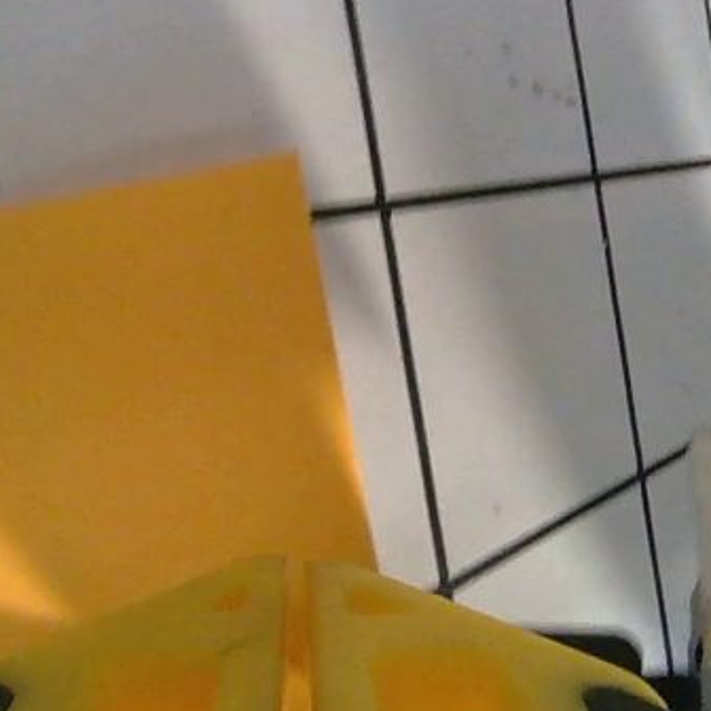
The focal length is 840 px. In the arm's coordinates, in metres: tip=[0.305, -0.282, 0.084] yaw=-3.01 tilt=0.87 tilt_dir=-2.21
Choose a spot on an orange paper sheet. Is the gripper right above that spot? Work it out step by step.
Orange paper sheet: at (89, 386)
Going straight down, the gripper lands at: (30, 523)
Error right in the image ≈ 0.011 m
Error up in the image ≈ 0.025 m
Image right, in the arm's axes = (cos(yaw), sin(yaw)) = (cos(-3.01), sin(-3.01)) = (-0.991, -0.131)
Image up, in the arm's axes = (-sin(yaw), cos(yaw)) = (0.131, -0.991)
Move = error right × image right + error up × image up = 0.011 × (-0.991, -0.131) + 0.025 × (0.131, -0.991) = (-0.008, -0.026) m
Target = tip + move = (0.305, -0.282) + (-0.008, -0.026) = (0.297, -0.308) m
Length of the move = √((-0.008)² + (-0.026)²) = 0.027 m
Lined up (within 0.02 m)? 0.027 ≥ 0.02, so no
